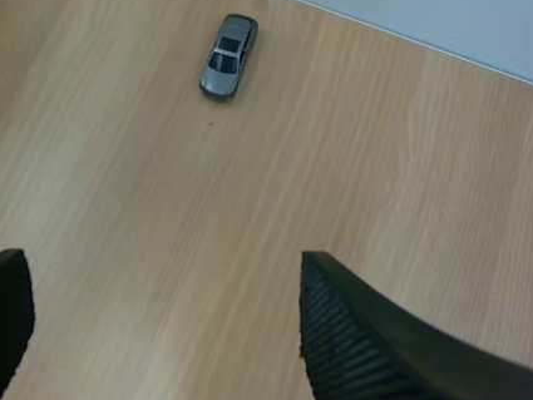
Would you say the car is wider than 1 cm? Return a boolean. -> true
